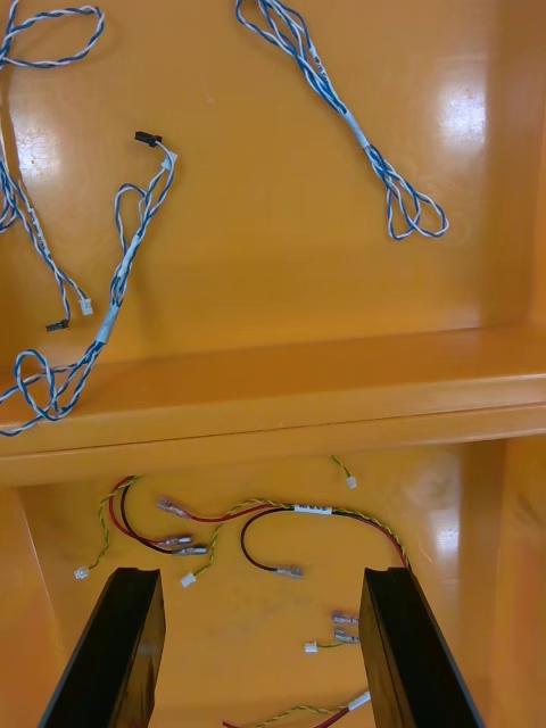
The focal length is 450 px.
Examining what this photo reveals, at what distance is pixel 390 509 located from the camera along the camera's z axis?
11.06 inches

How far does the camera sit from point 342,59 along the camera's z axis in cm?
20.8

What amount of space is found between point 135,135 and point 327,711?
0.40 metres

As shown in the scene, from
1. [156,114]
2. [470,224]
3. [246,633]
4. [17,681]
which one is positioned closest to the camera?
[156,114]

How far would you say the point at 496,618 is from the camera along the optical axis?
306 millimetres

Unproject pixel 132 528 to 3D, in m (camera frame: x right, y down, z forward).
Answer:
(-0.081, 0.103, 0.278)

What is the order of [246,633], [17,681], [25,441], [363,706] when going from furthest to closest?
[363,706]
[246,633]
[17,681]
[25,441]

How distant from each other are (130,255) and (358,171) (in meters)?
0.12

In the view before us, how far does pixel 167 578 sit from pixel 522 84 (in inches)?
13.41

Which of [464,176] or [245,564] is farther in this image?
[245,564]

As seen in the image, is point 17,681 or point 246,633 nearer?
point 17,681

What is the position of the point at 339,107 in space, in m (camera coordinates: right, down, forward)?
(0.036, -0.122, 0.211)

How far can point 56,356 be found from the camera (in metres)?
0.25

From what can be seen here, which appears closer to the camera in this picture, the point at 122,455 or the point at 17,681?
the point at 122,455

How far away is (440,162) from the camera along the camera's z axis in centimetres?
22.3

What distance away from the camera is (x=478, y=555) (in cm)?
29.4

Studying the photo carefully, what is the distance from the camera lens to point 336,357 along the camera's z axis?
0.23 metres

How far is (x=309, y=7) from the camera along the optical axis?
202mm

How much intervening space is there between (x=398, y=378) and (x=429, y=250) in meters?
0.08

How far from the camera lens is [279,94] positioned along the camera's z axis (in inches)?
8.34

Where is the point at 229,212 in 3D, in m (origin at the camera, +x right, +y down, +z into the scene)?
(-0.017, -0.077, 0.227)

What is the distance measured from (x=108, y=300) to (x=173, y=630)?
225mm

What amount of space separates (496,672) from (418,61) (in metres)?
0.39
